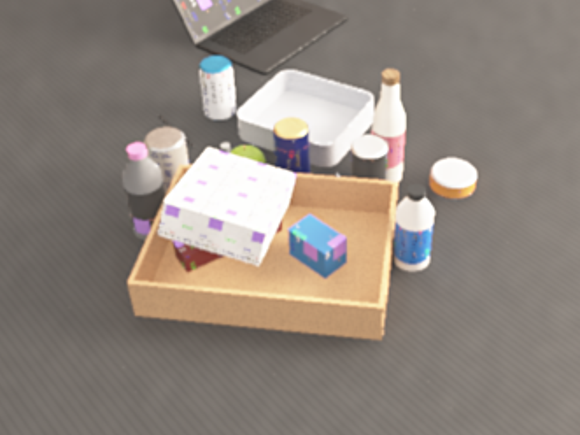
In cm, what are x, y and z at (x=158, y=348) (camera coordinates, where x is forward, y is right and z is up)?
(128.6, -20.4, -20.2)

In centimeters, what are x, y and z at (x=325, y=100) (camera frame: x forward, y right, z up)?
(177.0, 7.7, 25.4)

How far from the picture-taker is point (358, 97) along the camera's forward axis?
1716mm

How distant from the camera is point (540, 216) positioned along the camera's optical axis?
4.832 feet

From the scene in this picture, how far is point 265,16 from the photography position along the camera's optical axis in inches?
80.34

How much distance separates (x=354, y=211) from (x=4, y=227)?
63.8cm

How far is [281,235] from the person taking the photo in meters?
1.46

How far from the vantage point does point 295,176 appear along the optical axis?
144.7cm

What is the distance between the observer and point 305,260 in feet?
4.56

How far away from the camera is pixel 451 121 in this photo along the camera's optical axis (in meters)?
1.70

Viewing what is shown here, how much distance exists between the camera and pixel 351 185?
1.46 metres

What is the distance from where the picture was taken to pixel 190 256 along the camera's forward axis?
54.33 inches

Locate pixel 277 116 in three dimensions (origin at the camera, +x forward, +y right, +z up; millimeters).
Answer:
(1732, -26, 215)

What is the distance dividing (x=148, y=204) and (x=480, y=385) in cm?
62.7
